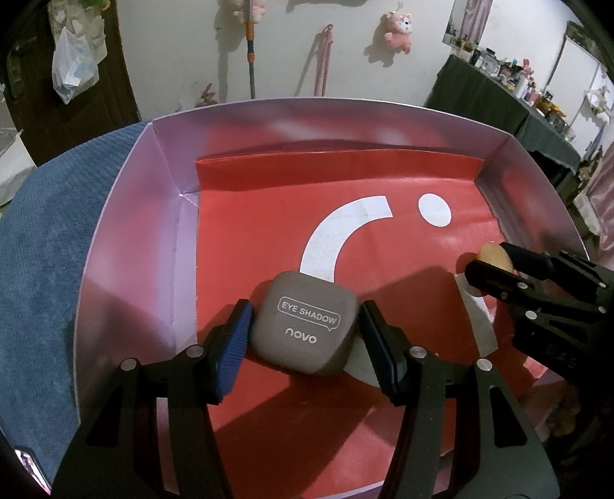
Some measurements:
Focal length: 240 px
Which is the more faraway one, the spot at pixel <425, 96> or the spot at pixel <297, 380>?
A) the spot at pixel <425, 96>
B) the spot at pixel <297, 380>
A
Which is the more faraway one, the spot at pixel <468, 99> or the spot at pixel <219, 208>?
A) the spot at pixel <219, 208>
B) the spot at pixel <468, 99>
B
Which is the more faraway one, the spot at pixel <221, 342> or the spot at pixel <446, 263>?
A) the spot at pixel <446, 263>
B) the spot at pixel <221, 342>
A
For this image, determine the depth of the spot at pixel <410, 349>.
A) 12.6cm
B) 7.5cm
B
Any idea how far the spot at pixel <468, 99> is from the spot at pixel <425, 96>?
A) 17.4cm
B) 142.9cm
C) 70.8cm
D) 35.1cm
D
